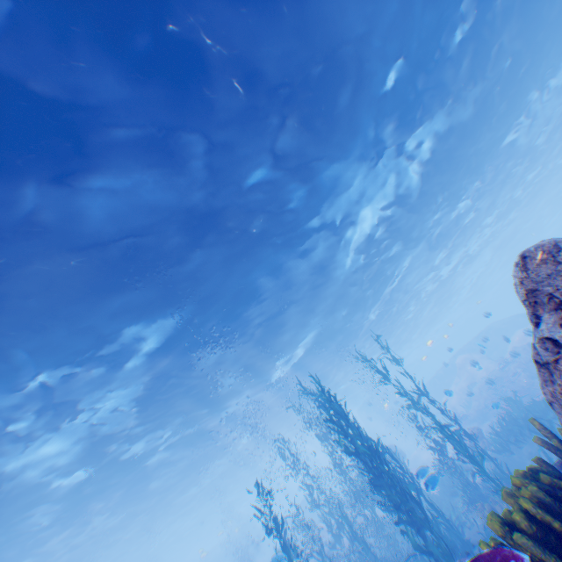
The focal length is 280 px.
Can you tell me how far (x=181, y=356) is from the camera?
14164mm

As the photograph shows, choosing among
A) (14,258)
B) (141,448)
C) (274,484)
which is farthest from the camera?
(274,484)

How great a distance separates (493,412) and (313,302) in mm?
17191

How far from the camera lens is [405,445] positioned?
38562 millimetres

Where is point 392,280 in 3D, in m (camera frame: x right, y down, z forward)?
(9.69, -0.04, 24.52)

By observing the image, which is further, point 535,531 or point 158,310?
point 158,310

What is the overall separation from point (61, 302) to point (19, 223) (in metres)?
2.86

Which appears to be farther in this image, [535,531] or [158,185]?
[158,185]

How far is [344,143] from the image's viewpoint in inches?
449

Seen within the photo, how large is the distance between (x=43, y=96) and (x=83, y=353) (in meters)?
8.48

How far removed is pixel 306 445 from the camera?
183 ft

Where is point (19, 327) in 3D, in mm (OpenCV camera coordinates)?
(-7997, 1438, 8602)

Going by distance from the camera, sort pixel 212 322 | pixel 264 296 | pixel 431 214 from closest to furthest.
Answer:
pixel 212 322, pixel 264 296, pixel 431 214

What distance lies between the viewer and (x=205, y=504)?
37594 mm

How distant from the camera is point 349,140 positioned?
11.5 metres

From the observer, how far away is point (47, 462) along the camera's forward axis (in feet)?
44.0

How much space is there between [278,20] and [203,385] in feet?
56.5

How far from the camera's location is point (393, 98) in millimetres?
11406

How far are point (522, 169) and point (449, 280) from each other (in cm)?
1497

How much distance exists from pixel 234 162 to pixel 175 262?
4.17 meters

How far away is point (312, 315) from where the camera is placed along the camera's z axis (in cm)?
1980

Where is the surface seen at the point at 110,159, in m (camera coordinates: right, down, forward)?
(-4.38, -3.12, 7.21)
